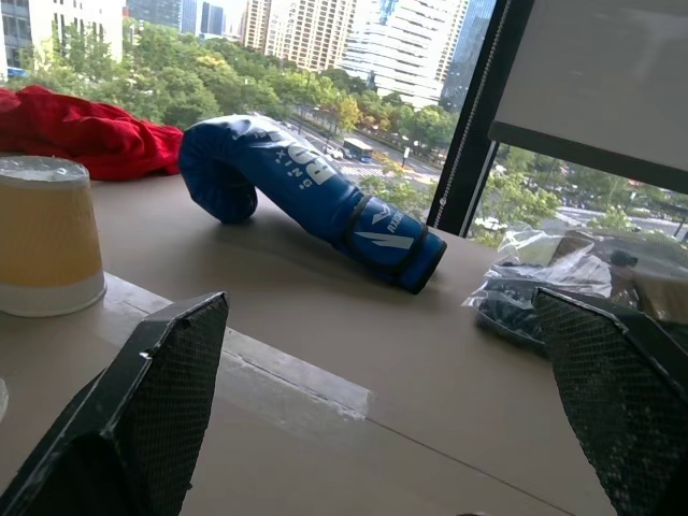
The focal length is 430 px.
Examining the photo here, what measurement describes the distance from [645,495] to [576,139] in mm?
717

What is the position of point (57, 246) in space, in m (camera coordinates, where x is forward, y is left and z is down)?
(0.254, 0.169, -0.006)

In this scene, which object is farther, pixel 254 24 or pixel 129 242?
pixel 254 24

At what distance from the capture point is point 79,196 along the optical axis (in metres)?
0.26

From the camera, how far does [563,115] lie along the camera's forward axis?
658mm

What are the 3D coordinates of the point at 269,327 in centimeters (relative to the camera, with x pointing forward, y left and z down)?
(29.3, 4.7, 4.8)

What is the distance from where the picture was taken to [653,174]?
64.6 cm

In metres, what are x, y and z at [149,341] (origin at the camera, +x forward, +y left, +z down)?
(0.070, 0.031, 0.014)

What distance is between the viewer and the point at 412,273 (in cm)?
38.4

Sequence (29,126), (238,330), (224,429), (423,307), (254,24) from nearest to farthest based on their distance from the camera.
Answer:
(224,429) → (238,330) → (423,307) → (29,126) → (254,24)

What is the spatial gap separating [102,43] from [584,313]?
1.46 m

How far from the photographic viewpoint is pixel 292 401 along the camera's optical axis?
0.23 metres

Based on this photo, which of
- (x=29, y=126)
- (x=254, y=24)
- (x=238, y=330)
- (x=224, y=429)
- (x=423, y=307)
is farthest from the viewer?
(x=254, y=24)

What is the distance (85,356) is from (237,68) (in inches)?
41.10

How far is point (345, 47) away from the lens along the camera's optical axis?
1.00 meters

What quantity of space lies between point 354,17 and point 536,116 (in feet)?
1.73

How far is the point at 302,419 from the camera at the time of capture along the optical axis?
221 mm

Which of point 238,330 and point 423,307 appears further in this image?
point 423,307

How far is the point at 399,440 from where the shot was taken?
0.725ft

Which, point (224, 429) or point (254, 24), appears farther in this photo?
point (254, 24)

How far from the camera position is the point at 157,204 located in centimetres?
46.3

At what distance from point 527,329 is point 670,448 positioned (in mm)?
295

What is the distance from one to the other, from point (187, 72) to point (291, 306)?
1.06 m
